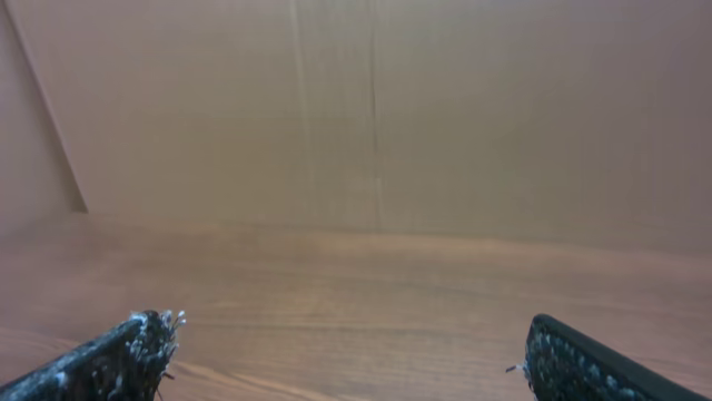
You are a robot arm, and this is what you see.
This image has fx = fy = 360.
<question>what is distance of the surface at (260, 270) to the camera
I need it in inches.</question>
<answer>25 inches</answer>
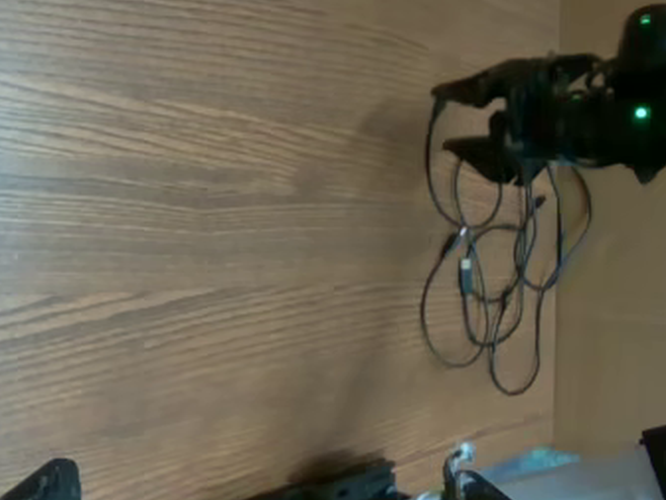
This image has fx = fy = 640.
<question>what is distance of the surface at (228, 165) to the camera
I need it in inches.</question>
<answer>23 inches</answer>
